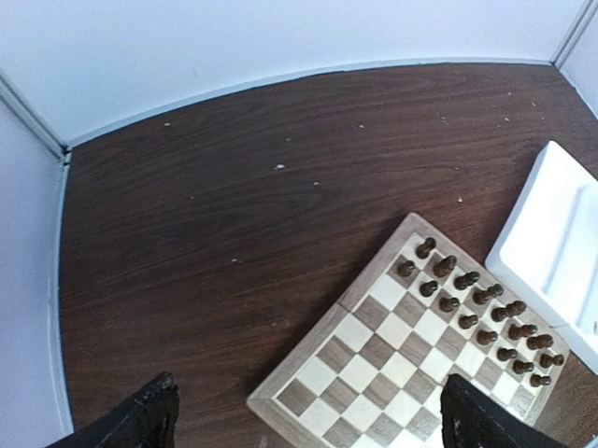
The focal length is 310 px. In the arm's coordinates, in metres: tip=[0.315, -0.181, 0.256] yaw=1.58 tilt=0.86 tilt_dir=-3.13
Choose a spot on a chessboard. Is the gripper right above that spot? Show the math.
Chessboard: pixel (360, 385)
Spot straight below the gripper: (312, 379)
Error right in the picture: about 0.048 m
Error up in the picture: about -0.007 m
Picture right, in the arm's axes = (cos(yaw), sin(yaw)) = (cos(1.58), sin(1.58)) = (-0.009, 1.000)
Picture up, in the arm's axes = (-sin(yaw), cos(yaw)) = (-1.000, -0.009)
Move = error right * picture right + error up * picture up = 0.048 * (-0.009, 1.000) + (-0.007) * (-1.000, -0.009) = (0.007, 0.048) m
Target = tip + move = (0.315, -0.181) + (0.007, 0.048) = (0.322, -0.133) m
Distance to move = sqrt(0.007^2 + 0.048^2) = 0.049 m
Lined up (within 0.02 m)? 0.049 >= 0.02, so no
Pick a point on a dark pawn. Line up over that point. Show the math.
Dark pawn: pixel (422, 251)
Spot straight below the gripper: (312, 379)
Error right in the picture: about 0.122 m
Error up in the picture: about 0.132 m
Picture right, in the arm's axes = (cos(yaw), sin(yaw)) = (cos(1.58), sin(1.58)) = (-0.009, 1.000)
Picture up, in the arm's axes = (-sin(yaw), cos(yaw)) = (-1.000, -0.009)
Move = error right * picture right + error up * picture up = 0.122 * (-0.009, 1.000) + 0.132 * (-1.000, -0.009) = (-0.133, 0.121) m
Target = tip + move = (0.315, -0.181) + (-0.133, 0.121) = (0.182, -0.060) m
Distance to move = sqrt((-0.133)^2 + 0.121^2) = 0.180 m
Lined up already (within 0.02 m)? 0.180 >= 0.02, so no
